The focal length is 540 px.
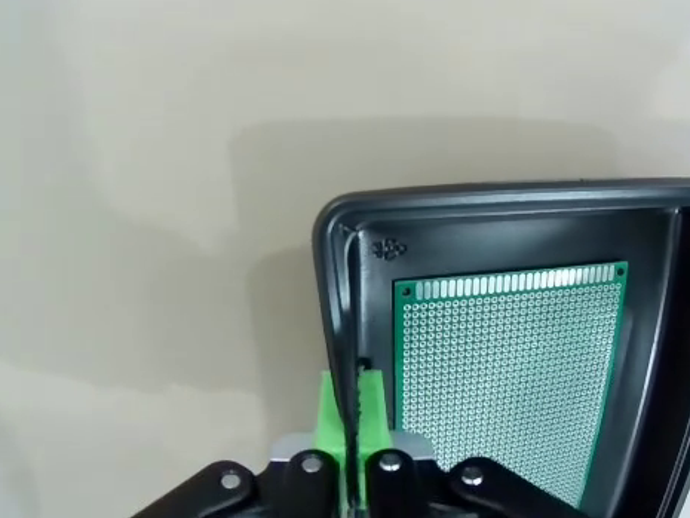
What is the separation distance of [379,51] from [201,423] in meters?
0.126

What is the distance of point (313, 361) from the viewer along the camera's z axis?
0.529 ft

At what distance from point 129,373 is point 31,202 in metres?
0.060

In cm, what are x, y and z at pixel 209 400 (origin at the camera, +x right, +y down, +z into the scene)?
(-4.3, 4.5, 16.2)

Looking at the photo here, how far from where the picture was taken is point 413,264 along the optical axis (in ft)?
0.490

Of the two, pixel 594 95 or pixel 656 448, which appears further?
pixel 656 448

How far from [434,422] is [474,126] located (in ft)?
0.296

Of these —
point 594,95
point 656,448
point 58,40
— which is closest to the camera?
point 58,40

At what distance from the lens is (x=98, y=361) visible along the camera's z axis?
0.505 ft

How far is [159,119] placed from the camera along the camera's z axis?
0.440 ft

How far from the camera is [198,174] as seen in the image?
0.140 metres

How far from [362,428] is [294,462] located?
0.070ft

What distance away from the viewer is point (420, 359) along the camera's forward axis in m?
0.158

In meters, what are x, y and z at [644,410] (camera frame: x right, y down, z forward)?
(0.116, 0.060, 0.180)

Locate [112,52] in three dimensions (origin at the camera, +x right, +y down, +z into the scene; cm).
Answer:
(-6.3, -5.5, 12.7)

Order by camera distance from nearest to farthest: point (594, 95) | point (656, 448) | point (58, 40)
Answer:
point (58, 40), point (594, 95), point (656, 448)

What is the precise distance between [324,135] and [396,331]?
60 mm

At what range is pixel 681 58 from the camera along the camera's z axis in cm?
14.3

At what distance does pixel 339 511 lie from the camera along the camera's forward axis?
10.2 cm

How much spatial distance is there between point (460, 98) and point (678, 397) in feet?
0.434

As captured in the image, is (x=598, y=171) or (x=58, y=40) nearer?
(x=58, y=40)

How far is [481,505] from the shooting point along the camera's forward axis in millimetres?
92
